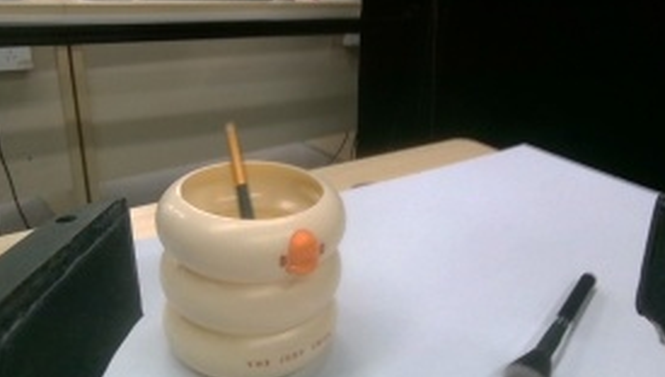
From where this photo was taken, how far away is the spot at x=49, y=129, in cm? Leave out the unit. 135.0
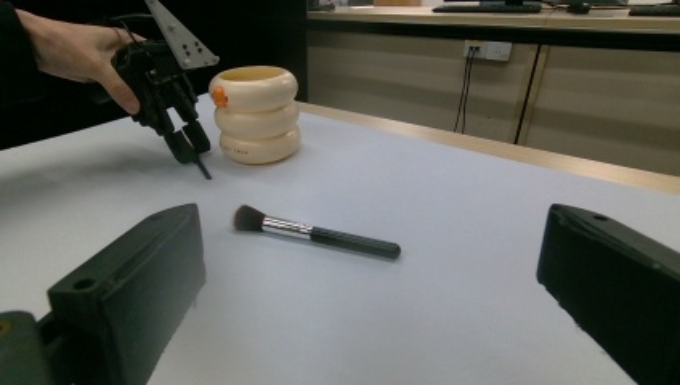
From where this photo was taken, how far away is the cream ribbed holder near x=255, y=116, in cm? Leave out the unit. 38.6
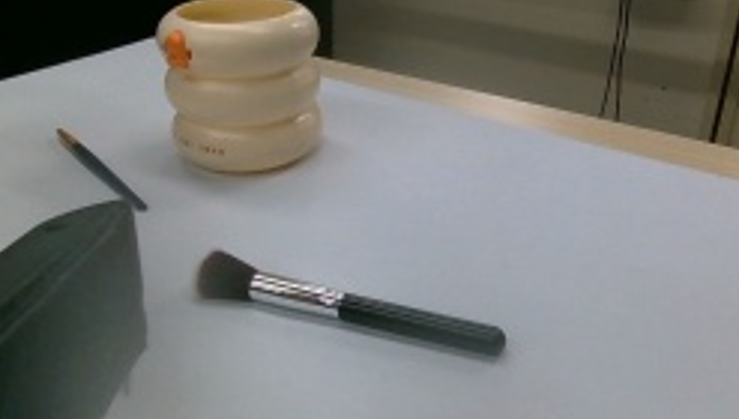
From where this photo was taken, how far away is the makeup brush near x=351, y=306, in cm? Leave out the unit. 29.3
